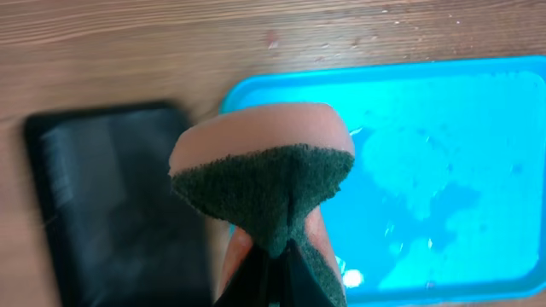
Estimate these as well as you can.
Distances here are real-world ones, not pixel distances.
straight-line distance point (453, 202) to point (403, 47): 8.1 in
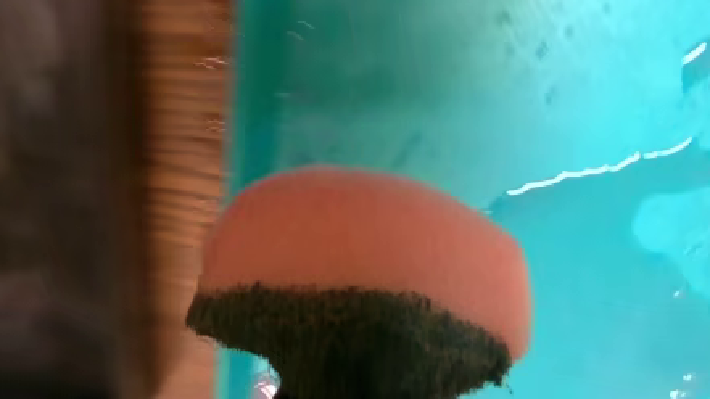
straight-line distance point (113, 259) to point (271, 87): 4.0 in
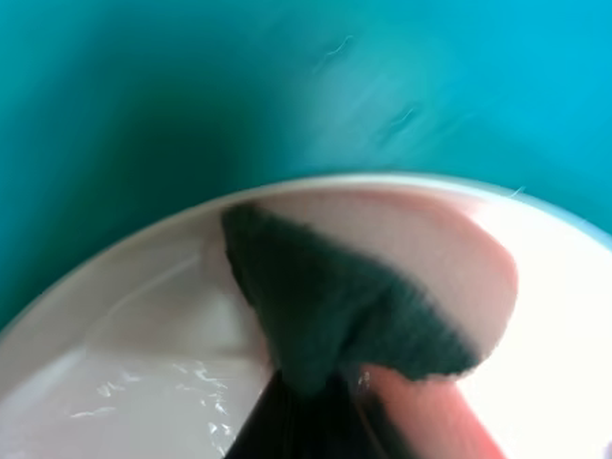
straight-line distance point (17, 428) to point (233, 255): 2.8 in
